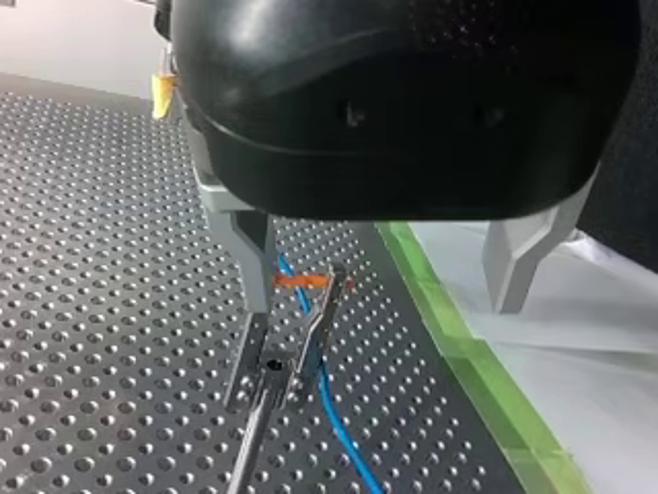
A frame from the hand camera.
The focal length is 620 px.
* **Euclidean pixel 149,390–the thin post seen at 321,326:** 191 millimetres.
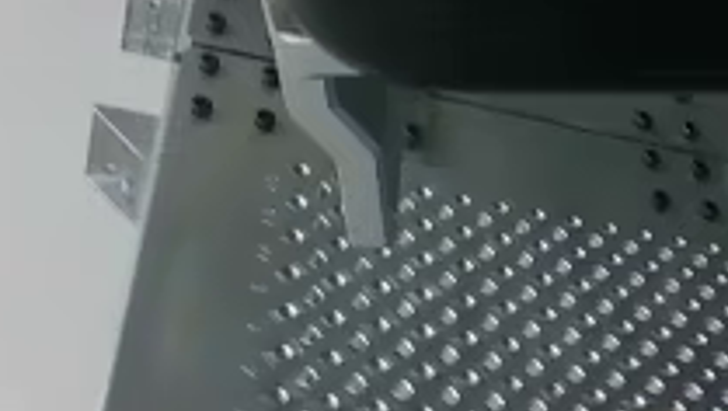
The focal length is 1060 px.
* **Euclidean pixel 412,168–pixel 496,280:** 72 millimetres.
